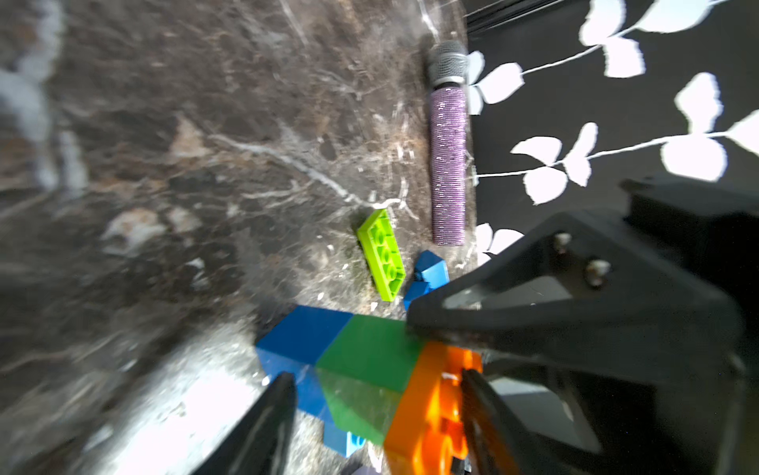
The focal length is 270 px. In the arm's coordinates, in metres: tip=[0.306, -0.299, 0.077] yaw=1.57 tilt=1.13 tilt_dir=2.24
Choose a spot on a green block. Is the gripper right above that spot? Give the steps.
Green block: pixel (370, 353)
Where the gripper would land: (372, 381)
Offset right in the picture ≈ 0.005 m
Offset up in the picture ≈ 0.007 m
Picture right, in the arm's axes = (cos(yaw), sin(yaw)) = (cos(1.57), sin(1.57)) = (0.001, 1.000)
Picture up, in the arm's axes = (-sin(yaw), cos(yaw)) = (-1.000, 0.001)
Move = offset right × picture right + offset up × picture up = 0.005 × (0.001, 1.000) + 0.007 × (-1.000, 0.001) = (-0.007, 0.005) m
Target = tip + move = (0.306, -0.299) + (-0.007, 0.005) = (0.299, -0.294) m
Length of the move = √((-0.007)² + 0.005²) = 0.009 m
Lined up (within 0.02 m)? 0.009 < 0.02, so yes
